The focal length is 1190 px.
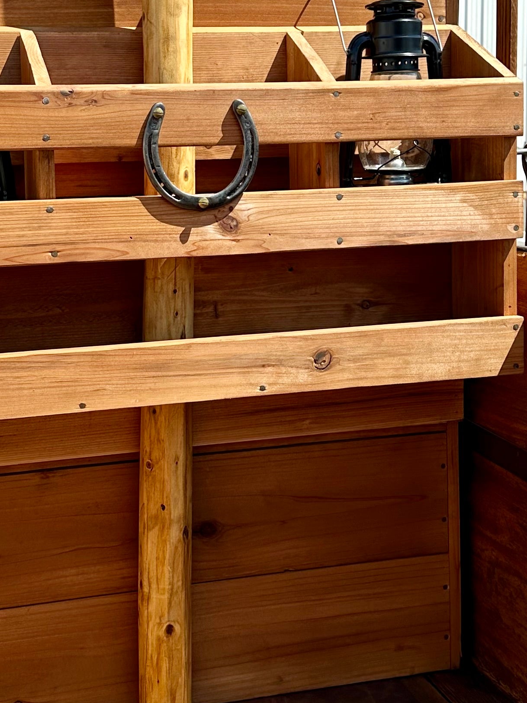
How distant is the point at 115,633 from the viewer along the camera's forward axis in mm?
2687

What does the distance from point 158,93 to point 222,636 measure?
50.5 inches

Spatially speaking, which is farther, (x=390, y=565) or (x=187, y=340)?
(x=390, y=565)

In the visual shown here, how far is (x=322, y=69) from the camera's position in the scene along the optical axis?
2.37 m

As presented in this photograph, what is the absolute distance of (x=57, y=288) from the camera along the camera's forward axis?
2.47 metres

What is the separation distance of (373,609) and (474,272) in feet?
2.80

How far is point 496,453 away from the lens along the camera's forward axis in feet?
9.14

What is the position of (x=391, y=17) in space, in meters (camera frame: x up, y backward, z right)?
(0.69, -2.40, 0.26)

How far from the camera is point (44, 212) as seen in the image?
210 centimetres

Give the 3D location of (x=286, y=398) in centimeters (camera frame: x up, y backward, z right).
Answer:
(-10, -270, 5)

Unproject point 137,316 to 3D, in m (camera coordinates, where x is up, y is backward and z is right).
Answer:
(0.08, -2.55, -0.27)

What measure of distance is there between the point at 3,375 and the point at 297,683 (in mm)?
1151

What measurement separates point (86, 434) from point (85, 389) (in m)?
0.35

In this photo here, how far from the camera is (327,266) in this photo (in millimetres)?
2666

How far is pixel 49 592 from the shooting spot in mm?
2625

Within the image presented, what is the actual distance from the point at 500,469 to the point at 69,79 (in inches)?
51.7

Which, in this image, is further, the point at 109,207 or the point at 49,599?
the point at 49,599

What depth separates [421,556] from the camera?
291 centimetres

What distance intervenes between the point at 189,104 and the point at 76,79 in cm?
47

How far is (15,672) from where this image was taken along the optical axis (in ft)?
8.64
